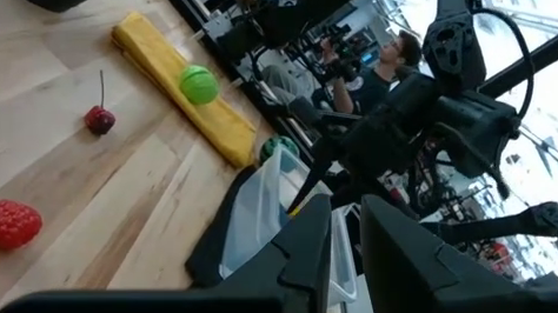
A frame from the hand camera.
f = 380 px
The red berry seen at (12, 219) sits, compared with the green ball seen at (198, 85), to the left in the photo.
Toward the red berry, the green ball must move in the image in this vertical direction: down.
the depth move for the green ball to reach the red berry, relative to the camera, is closer
